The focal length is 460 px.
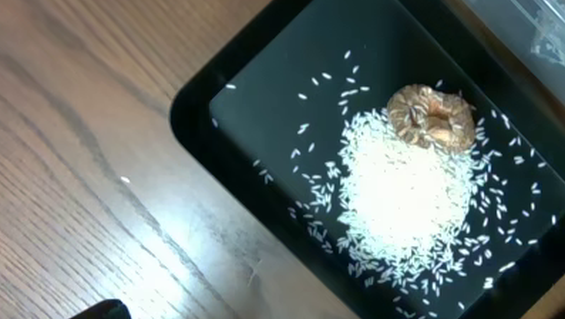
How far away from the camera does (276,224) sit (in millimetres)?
336

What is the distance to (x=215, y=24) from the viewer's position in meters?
0.34

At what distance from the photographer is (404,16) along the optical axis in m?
0.32

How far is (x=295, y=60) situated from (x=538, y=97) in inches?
7.30

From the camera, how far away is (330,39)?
1.083 feet

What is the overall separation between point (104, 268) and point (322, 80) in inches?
8.26

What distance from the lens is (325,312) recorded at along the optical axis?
350 millimetres

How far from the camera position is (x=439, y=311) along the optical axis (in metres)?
0.34

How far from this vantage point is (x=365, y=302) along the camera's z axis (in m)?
0.34

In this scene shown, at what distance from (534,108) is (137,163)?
0.944 ft

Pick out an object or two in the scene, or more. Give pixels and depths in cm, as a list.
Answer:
- black tray (201,116): 33.9 cm

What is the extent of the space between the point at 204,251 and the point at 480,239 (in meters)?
0.21

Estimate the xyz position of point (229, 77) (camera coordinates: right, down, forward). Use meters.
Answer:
(-0.036, -0.058, 0.336)

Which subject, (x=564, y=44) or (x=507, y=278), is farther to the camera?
(x=507, y=278)

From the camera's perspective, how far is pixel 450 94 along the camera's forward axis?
0.31 m

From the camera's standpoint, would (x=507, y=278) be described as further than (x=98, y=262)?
No

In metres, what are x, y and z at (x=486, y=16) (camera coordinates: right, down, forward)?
(0.144, -0.102, 0.311)

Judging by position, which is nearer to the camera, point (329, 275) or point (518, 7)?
point (518, 7)
